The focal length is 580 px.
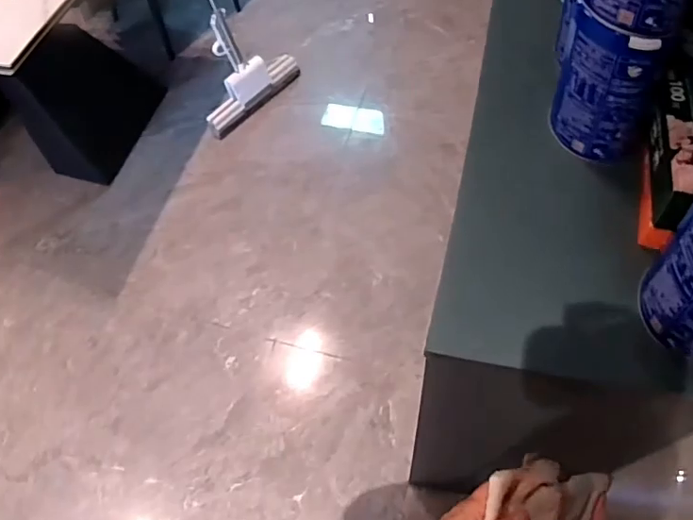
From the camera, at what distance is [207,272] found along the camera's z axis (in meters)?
1.569

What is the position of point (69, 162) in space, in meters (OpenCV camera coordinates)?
(-0.943, -0.311, 1.795)

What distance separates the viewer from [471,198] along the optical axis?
0.533 metres

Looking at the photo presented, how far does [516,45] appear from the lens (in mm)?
619

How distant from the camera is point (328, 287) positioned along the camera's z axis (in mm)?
1498

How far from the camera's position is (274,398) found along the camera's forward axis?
1.403m

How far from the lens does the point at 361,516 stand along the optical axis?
121.3 cm

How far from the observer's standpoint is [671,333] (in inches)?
16.52

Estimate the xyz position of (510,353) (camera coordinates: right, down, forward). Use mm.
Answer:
(133, 78, 457)

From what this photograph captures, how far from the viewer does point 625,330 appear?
475 millimetres

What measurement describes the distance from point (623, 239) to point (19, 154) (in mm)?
1992

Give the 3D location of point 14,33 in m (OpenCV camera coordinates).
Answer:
(-0.725, -0.471, 1.043)

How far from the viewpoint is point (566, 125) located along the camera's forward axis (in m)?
0.525
